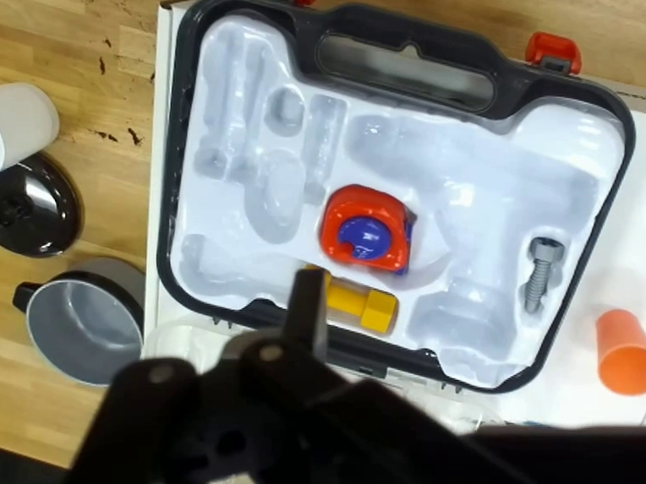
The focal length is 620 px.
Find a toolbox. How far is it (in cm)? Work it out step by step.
Pixel: (386, 157)
Edge pixels: (166, 130), (595, 239)
Span in pixels = √((595 - 166)² + (239 - 130)²) = 443 px
Physical span ≈ 28.6 cm
Distance = focal length · physical span / span in pixels = 620 · 28.6 / 443 = 40.0 cm
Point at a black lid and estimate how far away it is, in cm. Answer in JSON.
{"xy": [22, 203], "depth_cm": 62.9}
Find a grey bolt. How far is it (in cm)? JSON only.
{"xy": [544, 250], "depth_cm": 38.7}
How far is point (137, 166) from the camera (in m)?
0.60
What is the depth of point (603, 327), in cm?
44.0
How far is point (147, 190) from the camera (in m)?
0.61
